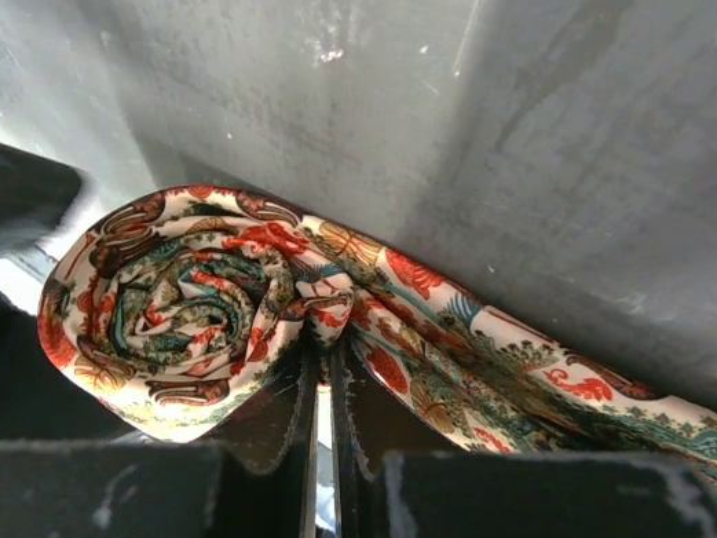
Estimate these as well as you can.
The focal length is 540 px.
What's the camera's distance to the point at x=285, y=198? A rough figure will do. 0.12 m
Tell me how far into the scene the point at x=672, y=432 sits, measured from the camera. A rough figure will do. 0.09 m
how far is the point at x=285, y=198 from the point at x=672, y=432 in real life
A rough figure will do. 0.08 m
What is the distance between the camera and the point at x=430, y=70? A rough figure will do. 0.07 m
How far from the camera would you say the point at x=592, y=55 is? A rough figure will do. 0.06 m
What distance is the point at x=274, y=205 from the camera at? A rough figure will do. 0.11 m
